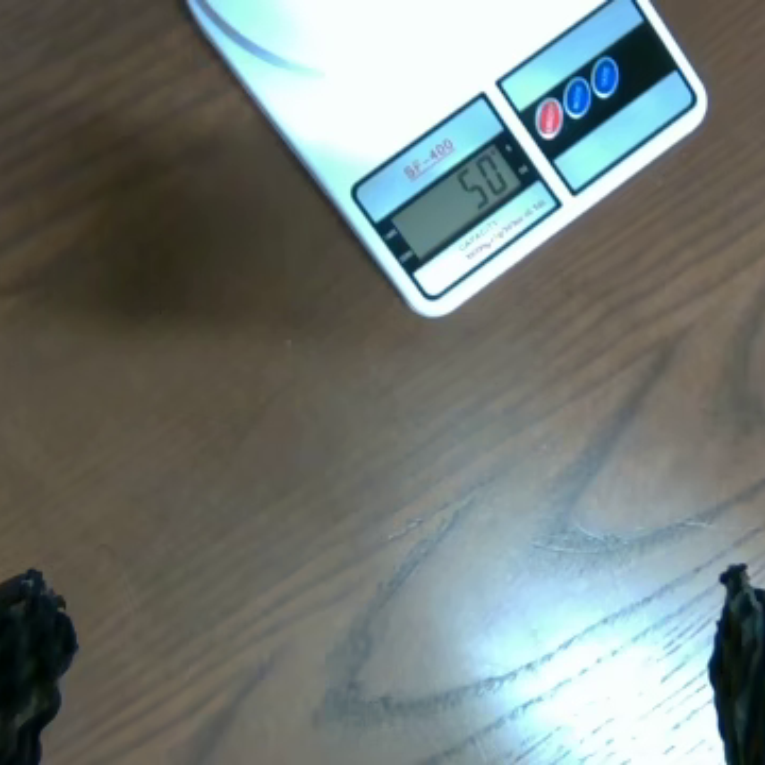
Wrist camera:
### Sighting down the gripper, is the scale @ [470, 113] within 4 centimetres of that line?
no

### how far is the scale @ [470, 113] in front of gripper along the direction its pointing
Use centimetres. Number only.
22.0

